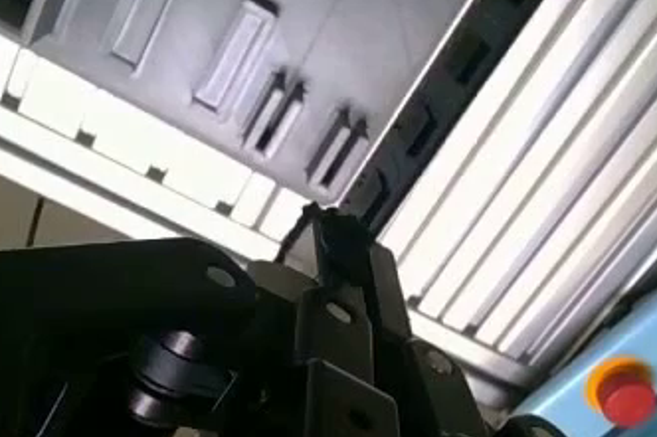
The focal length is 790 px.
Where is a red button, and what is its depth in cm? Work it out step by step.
Location: (628, 400)
Opposite edges: (614, 372), (639, 424)
Apparent size = sqrt((639 - 614)^2 + (424 - 372)^2) = 58 px
True size: about 3.0 cm
Depth = focal length * true size / apparent size = 790 * 3.0 / 58 = 40.9 cm
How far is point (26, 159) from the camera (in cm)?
40.3
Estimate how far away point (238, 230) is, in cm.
42.3
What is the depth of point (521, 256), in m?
0.433
